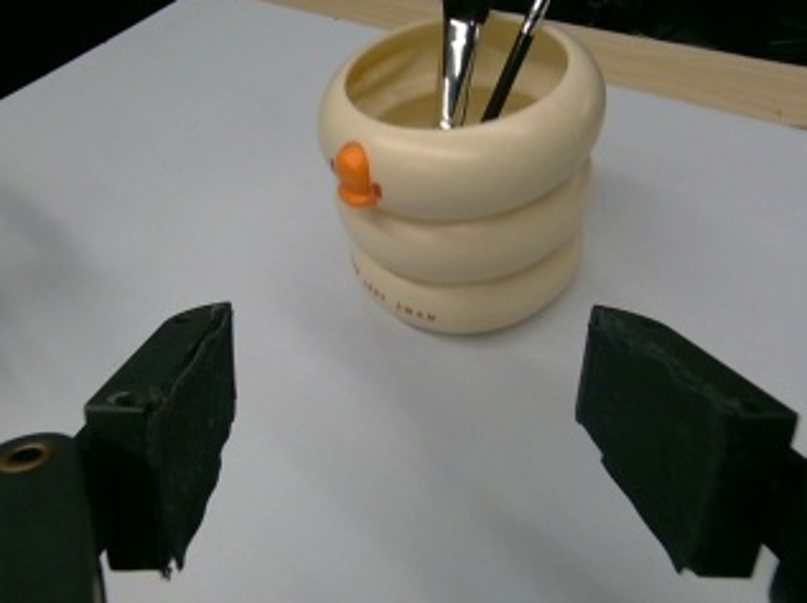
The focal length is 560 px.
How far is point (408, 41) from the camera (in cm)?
22.6
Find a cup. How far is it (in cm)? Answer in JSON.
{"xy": [459, 199], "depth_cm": 17.6}
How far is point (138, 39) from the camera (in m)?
0.525
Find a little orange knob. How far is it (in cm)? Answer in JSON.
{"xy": [360, 192], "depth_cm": 18.6}
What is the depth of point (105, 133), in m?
0.422
